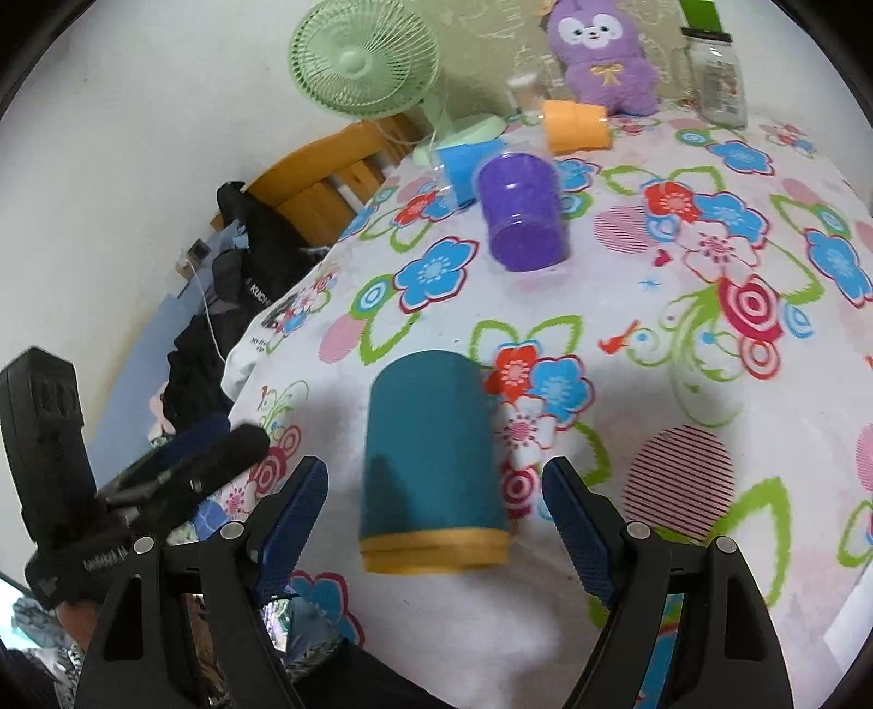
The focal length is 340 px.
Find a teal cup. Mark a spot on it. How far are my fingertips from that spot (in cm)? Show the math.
Where the fingertips would meet: at (436, 466), depth ≈ 12.9 cm
Teal cup: at (434, 464), depth ≈ 13.6 cm
Ahead = object depth − fingertip depth = 13.6 − 12.9 = 0.7 cm
Right of the fingertips ≈ -0.1 cm
Down from the fingertips ≈ 0.1 cm
Straight-line distance = √(ahead² + right² + down²) = √(0.7² + (-0.1)² + 0.1²) = 0.7 cm
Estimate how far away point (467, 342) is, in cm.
23.3
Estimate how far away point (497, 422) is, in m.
0.190
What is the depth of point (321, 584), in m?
0.184
